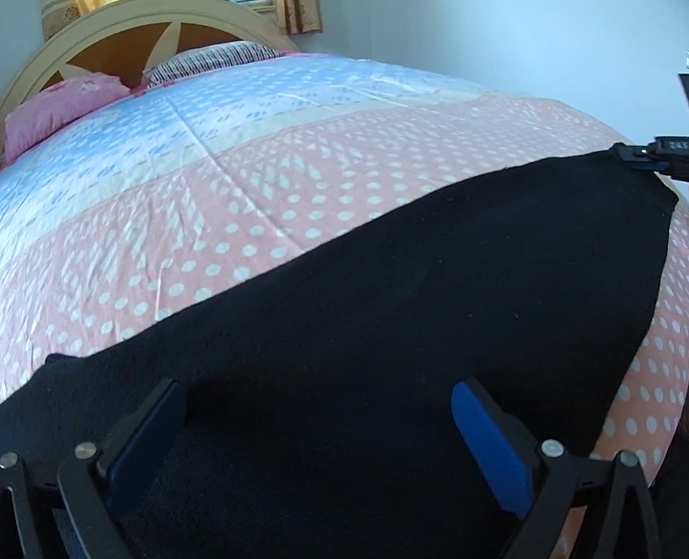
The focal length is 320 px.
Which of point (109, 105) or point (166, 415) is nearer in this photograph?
point (166, 415)

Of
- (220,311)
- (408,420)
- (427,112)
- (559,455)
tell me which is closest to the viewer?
(559,455)

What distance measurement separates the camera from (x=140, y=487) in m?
0.059

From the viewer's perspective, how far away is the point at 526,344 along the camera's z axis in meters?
0.116

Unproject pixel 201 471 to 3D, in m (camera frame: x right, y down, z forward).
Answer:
(-0.048, 0.066, 0.086)

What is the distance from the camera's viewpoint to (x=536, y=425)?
0.096 metres

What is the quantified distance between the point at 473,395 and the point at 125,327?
0.171m

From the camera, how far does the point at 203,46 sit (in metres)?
1.213

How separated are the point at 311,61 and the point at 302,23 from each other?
86.8cm

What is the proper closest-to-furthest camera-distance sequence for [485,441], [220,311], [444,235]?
[485,441] < [220,311] < [444,235]

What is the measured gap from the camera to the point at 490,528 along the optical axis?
0.238 feet

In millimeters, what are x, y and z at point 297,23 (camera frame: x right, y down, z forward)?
(-229, -1485, 1391)

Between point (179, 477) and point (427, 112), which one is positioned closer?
point (179, 477)

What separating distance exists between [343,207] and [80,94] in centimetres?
129.0

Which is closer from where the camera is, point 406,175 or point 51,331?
point 51,331

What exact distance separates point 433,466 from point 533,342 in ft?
0.218

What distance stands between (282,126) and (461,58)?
159.8cm

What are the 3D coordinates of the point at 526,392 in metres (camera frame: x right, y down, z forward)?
(0.071, 0.042, 0.103)

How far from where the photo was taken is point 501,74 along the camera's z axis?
3.961 feet

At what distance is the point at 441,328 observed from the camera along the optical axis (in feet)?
0.409

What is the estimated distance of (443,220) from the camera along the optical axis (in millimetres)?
169

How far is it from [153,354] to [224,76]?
1042mm

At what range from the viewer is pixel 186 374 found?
109 mm
